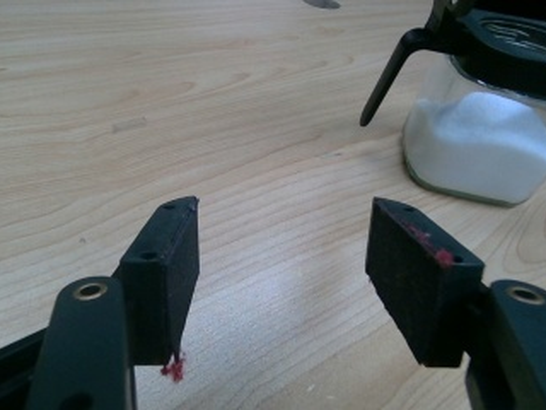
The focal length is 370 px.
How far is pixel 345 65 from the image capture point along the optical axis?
1.122 ft

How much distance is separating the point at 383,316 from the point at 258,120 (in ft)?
0.495

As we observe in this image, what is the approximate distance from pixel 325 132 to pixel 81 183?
0.510ft

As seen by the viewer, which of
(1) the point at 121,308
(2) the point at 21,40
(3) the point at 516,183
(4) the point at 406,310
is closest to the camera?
(1) the point at 121,308

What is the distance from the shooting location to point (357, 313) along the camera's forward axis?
15.5cm

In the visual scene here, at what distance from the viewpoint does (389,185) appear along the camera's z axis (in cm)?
22.2

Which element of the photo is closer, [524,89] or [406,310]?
[406,310]

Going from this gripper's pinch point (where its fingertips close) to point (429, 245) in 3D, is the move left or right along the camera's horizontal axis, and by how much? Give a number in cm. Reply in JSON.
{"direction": "right", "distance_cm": 3.0}

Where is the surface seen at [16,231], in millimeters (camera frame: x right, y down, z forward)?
(-112, 12, 154)

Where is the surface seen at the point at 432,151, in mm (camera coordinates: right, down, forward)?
(88, -30, 212)

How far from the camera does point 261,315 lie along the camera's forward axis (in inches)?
5.78

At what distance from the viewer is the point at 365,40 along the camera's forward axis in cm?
40.2

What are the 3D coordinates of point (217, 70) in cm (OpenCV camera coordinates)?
(-4.5, -10.7, 29.5)

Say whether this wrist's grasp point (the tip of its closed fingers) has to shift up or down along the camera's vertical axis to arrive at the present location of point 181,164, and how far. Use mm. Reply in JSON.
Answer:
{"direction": "up", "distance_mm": 30}

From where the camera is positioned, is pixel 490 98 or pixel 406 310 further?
pixel 490 98

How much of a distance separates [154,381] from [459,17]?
0.678 feet

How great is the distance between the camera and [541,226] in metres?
0.217

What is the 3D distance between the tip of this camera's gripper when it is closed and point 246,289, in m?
0.051

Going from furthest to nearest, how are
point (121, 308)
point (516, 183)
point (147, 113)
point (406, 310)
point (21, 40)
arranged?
point (21, 40) > point (147, 113) > point (516, 183) > point (406, 310) > point (121, 308)

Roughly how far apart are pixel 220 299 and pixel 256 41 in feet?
0.923

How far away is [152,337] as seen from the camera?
7.2cm

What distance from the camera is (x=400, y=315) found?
8.8 cm

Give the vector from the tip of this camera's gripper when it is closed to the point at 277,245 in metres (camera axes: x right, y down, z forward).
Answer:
(-0.001, 0.011, 0.060)

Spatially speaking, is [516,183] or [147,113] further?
[147,113]

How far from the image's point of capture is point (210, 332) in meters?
0.138

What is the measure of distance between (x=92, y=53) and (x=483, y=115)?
27.5cm

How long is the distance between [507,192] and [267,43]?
0.243 m
